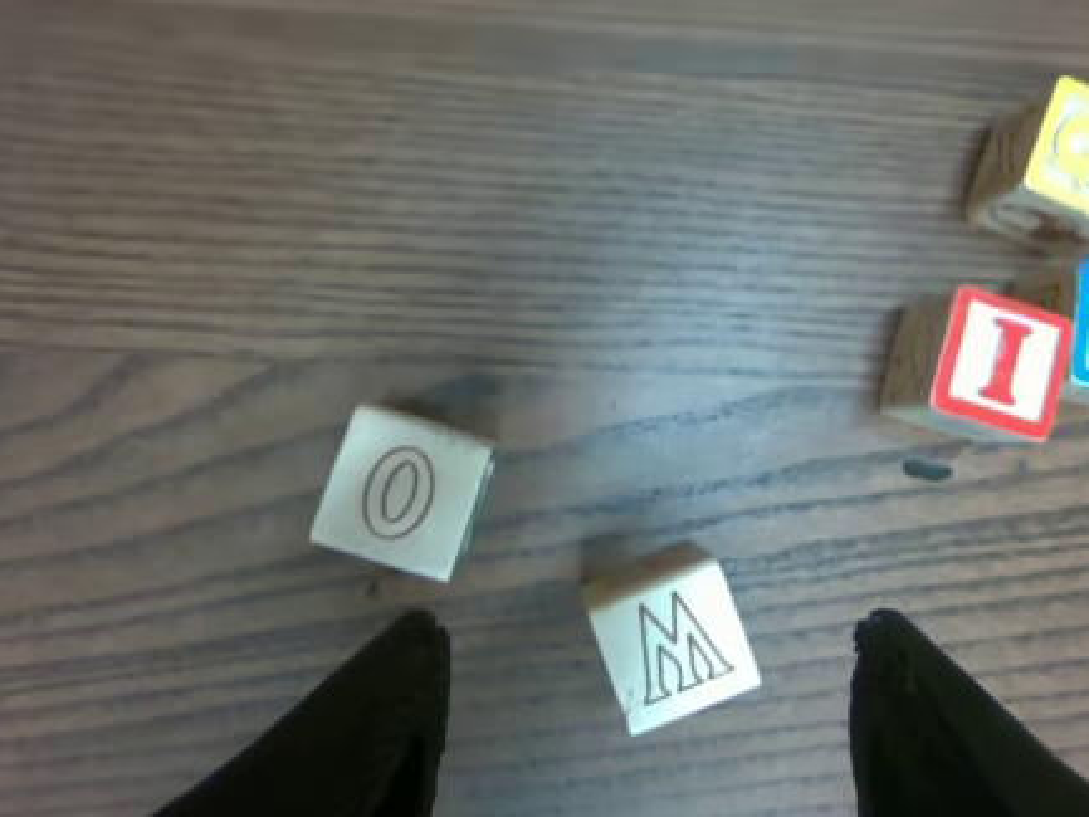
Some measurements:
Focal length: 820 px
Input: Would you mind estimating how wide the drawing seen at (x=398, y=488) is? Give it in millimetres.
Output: Around 14 millimetres
